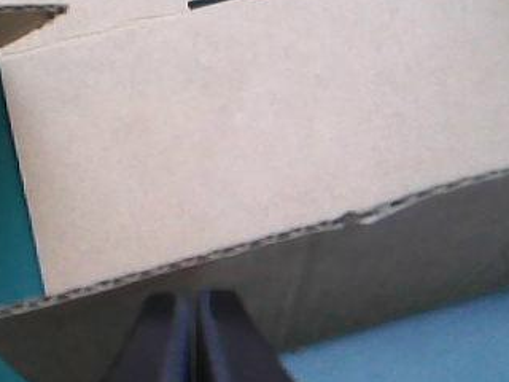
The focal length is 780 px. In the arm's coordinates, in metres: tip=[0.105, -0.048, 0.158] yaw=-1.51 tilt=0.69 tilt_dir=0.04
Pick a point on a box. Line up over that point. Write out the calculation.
Box: at (320, 136)
Going straight down, the gripper lands at: (189, 378)
Offset right in the picture ≈ 0.040 m
Offset up in the picture ≈ 0.068 m
Picture right, in the arm's axes = (cos(yaw), sin(yaw)) = (cos(-1.51), sin(-1.51)) = (0.061, -0.998)
Picture up, in the arm's axes = (-sin(yaw), cos(yaw)) = (0.998, 0.061)
Move = offset right × picture right + offset up × picture up = 0.040 × (0.061, -0.998) + 0.068 × (0.998, 0.061) = (0.070, -0.036) m
Goal = tip + move = (0.105, -0.048) + (0.070, -0.036) = (0.175, -0.084) m
Distance to move = √(0.070² + (-0.036)²) = 0.079 m
Lined up already (within 0.02 m)? 0.079 ≥ 0.02, so no
